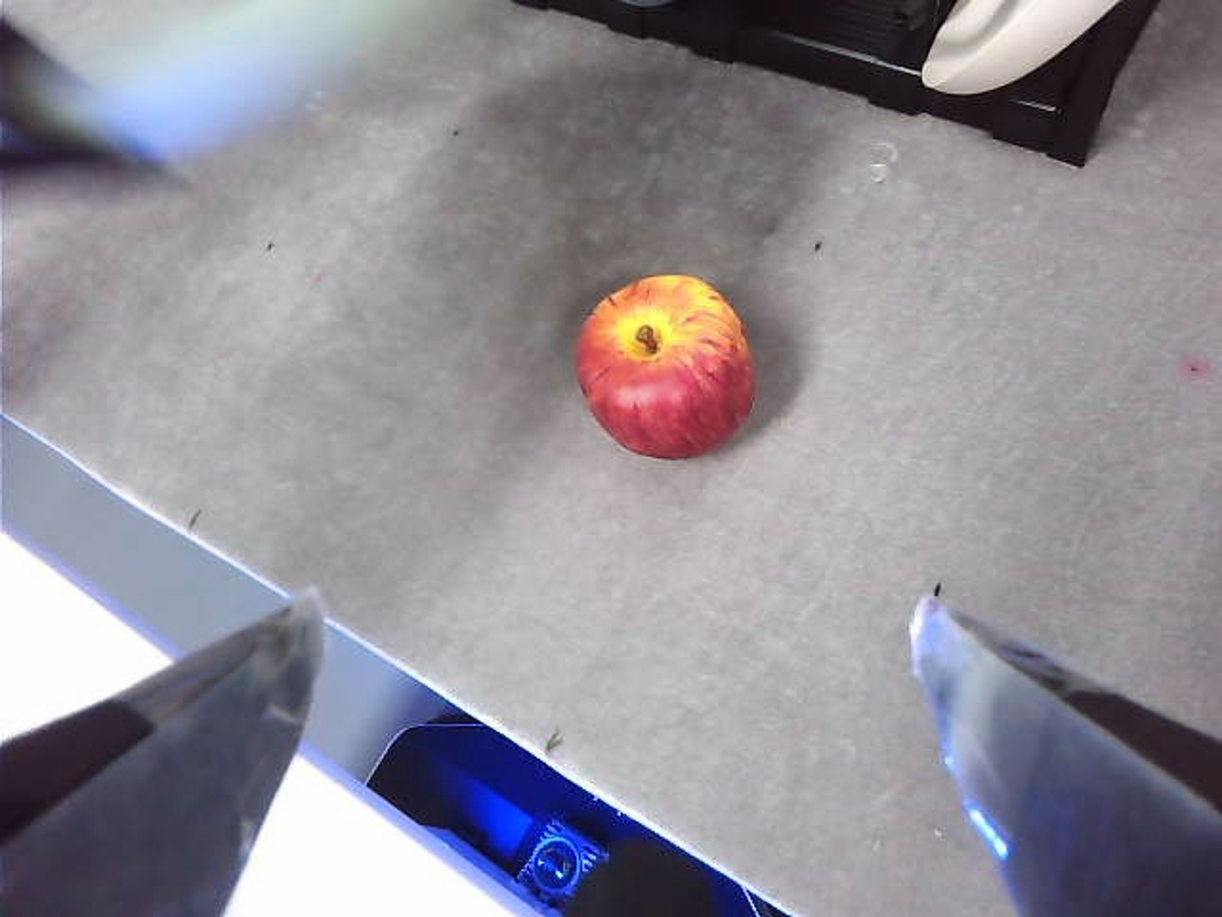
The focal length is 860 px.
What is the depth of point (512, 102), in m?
0.477
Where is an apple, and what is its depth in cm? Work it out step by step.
Pixel: (663, 352)
Endpoints: (626, 286), (707, 449)
Size in the image = sqrt((707 - 626)^2 + (449 - 286)^2) = 182 px
True size ≈ 7.2 cm
Distance from the camera = focal length * true size / size in the image = 860 * 7.2 / 182 = 34.0 cm
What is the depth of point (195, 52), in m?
0.560
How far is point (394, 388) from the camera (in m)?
0.427
